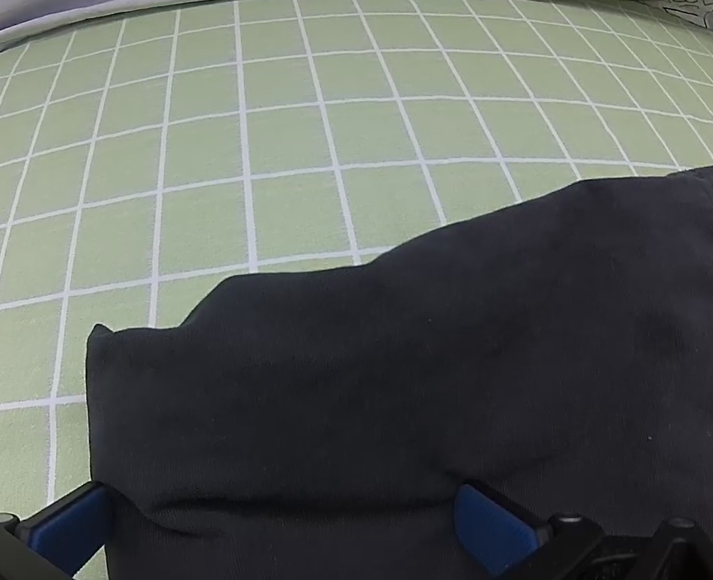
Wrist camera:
- the camera and the spot at (125, 203) more than 10 inches apart?
- No
- the camera and the dark navy garment at (458, 357) more than 4.3 inches apart?
- Yes
- the camera and the green checked sheet at (144, 190) more than 4 inches apart?
- Yes
- the camera and the spot at (121, 294) more than 10 inches apart?
- No
